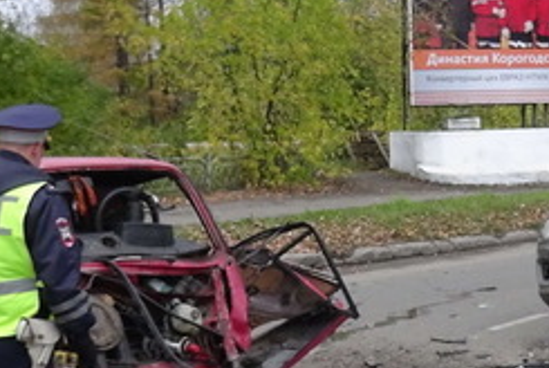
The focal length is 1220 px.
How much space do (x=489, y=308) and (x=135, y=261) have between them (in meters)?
5.38

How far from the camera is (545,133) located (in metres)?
24.1

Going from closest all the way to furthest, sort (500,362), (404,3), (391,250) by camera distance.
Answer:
(500,362), (391,250), (404,3)

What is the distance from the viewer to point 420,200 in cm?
1991

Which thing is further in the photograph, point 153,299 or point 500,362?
point 500,362

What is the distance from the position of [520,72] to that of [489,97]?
832 millimetres

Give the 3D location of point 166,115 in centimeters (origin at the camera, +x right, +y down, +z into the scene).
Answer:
(-338, -215, 3937)

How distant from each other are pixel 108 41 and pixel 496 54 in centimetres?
2208

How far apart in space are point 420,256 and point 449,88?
9.53m

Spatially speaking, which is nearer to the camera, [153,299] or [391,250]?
[153,299]

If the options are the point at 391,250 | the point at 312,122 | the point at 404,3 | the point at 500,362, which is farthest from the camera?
the point at 404,3

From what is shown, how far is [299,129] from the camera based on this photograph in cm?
2237

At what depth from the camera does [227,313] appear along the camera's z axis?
20.2 feet

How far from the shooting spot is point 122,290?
5.98 m

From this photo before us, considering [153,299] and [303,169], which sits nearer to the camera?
[153,299]

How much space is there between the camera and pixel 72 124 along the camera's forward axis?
68.6ft

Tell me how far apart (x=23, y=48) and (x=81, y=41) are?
2436 centimetres

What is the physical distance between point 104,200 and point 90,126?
15.3 meters

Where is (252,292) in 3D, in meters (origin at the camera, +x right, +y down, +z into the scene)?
(-0.13, 0.63, 7.10)

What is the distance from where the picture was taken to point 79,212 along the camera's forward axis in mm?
6534

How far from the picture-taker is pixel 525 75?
24425 mm

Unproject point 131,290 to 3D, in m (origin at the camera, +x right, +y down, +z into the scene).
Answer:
(-0.64, 0.48, 5.59)

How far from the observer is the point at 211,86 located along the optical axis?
22.2 metres
